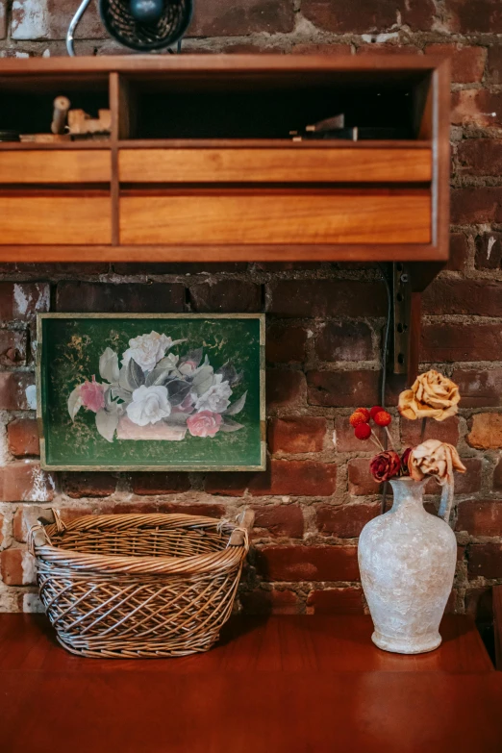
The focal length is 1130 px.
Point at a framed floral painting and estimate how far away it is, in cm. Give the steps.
Location: (150, 392)
Edges: (37, 389), (263, 394)
Span in the image = √((263 - 37)² + (394 - 389)²) = 226 px
True span ≈ 35.6 cm
Depth = focal length × true span / span in the image = 1130 × 35.6 / 226 = 178.0 cm
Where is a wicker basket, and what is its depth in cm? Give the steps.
Location: (138, 582)
Edges: (39, 586), (238, 578)
Span in the image = √((238 - 39)² + (586 - 578)²) = 199 px
True span ≈ 27.9 cm
Depth = focal length × true span / span in the image = 1130 × 27.9 / 199 = 158.4 cm
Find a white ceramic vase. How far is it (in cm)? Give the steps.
Location: (407, 572)
Edges: (407, 478), (407, 653)
Span in the image = 653 - 478 = 175 px
True span ≈ 24.9 cm
Depth = focal length × true span / span in the image = 1130 × 24.9 / 175 = 160.8 cm
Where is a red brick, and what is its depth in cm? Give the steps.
Location: (278, 480)
Edges: (205, 485), (336, 476)
Span in the image = √((336 - 205)² + (485 - 476)²) = 131 px
True span ≈ 20.8 cm
Depth = focal length × true span / span in the image = 1130 × 20.8 / 131 = 179.4 cm
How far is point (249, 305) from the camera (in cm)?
178.5
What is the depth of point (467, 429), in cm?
179.6
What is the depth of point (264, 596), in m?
1.799
